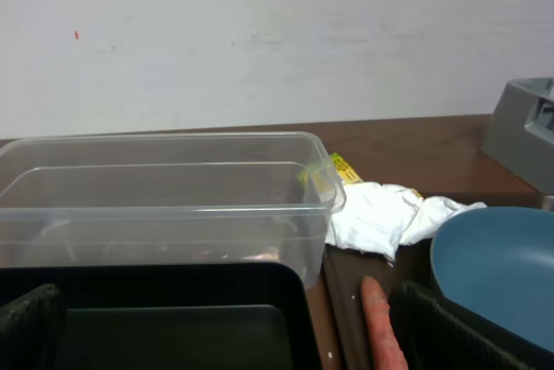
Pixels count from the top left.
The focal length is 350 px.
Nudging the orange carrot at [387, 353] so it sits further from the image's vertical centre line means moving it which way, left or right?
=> right
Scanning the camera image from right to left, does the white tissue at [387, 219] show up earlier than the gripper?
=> yes
